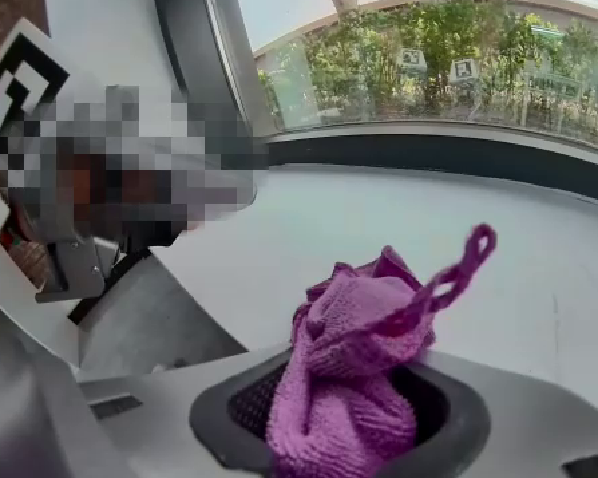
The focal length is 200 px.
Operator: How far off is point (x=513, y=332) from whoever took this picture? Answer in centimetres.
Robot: 7.5
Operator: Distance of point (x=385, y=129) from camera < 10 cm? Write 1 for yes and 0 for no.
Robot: 0
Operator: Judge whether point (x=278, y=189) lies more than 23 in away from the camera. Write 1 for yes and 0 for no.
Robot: 0
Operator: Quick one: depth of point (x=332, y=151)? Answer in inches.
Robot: 12.9
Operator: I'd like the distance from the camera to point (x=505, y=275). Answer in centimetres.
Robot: 10.1
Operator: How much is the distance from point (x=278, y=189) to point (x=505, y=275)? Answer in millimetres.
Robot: 321
